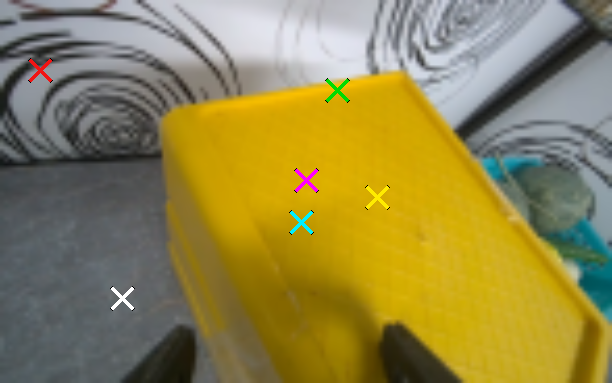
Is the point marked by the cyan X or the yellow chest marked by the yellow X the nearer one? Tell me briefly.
Looks like the point marked by the cyan X.
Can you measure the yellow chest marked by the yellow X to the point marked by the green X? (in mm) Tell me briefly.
Roughly 69 mm.
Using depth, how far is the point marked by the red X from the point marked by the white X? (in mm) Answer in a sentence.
I'd say 216 mm.
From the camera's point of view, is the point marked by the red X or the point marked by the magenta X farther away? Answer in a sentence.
The point marked by the red X is the farther one.
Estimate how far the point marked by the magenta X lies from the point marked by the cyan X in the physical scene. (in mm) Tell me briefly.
Looks like 20 mm.
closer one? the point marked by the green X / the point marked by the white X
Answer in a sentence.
That's the point marked by the green X.
